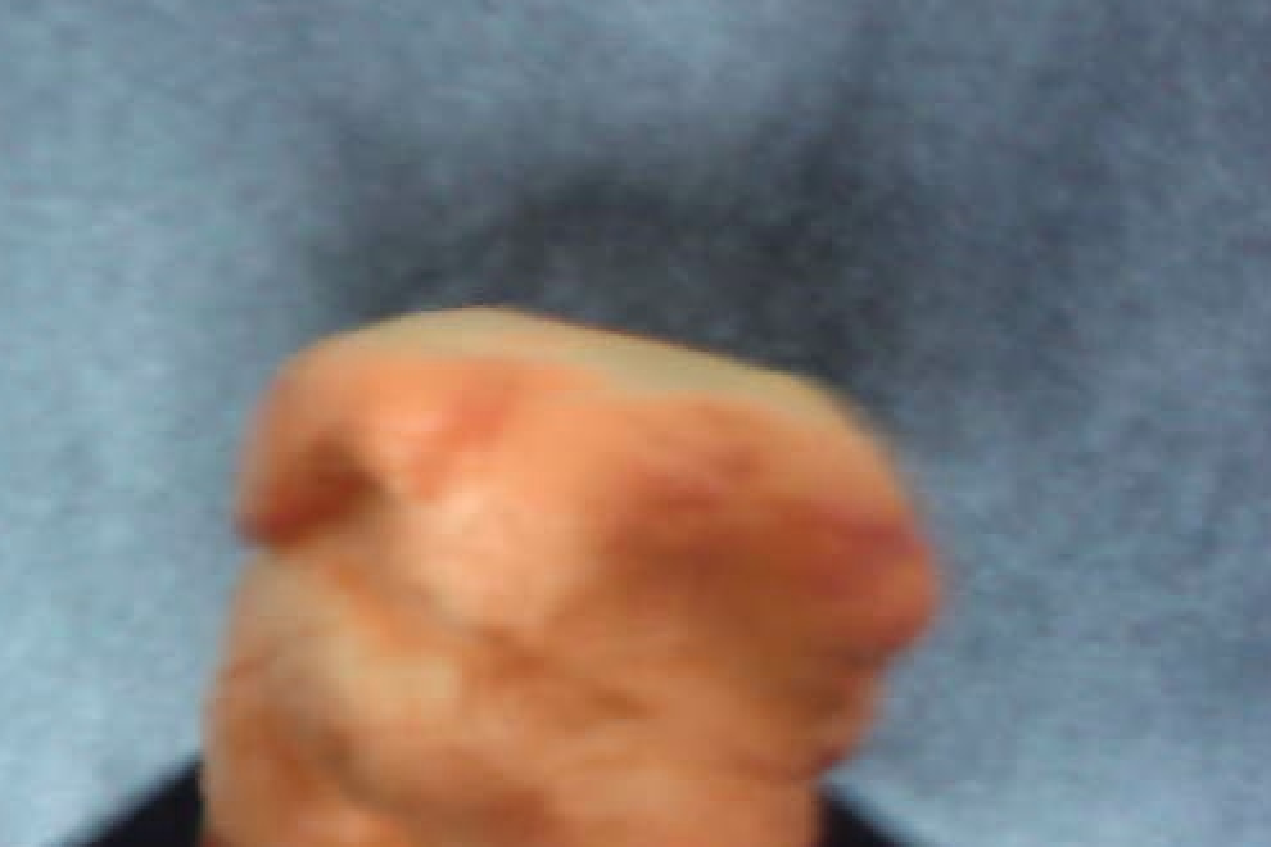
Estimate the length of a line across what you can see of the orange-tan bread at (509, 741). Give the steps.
Real size ≈ 4.5 cm
Edge pixels: (213, 700), (816, 784)
Size in pixels = √((816 - 213)² + (784 - 700)²) = 609 px
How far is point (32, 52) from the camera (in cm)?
11.5
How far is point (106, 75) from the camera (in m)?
0.115
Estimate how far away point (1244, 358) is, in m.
0.108
